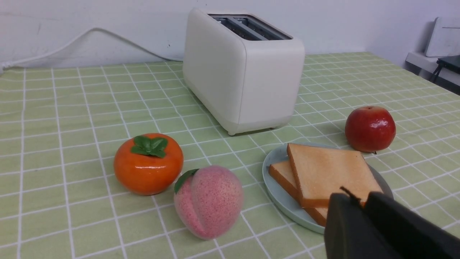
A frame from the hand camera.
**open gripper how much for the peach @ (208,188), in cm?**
7.4 cm.

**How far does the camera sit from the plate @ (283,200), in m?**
0.422 m.

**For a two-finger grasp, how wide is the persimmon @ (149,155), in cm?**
8.3 cm.

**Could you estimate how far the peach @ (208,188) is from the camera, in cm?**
34.1 cm.

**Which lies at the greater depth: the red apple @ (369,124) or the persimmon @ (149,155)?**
The red apple.

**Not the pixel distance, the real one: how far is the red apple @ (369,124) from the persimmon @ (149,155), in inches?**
13.8 in.

